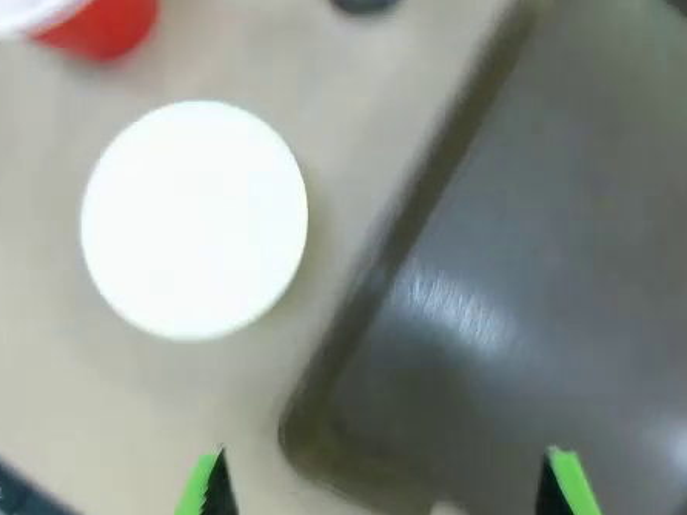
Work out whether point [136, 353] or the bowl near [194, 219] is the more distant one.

The farther one is point [136, 353].

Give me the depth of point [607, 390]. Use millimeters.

296 millimeters.

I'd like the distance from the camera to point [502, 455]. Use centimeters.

It's roughly 29.8 centimeters from the lens.

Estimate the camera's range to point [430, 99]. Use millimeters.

About 306 millimeters from the camera.

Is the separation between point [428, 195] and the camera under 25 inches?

yep

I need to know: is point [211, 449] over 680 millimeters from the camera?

nope

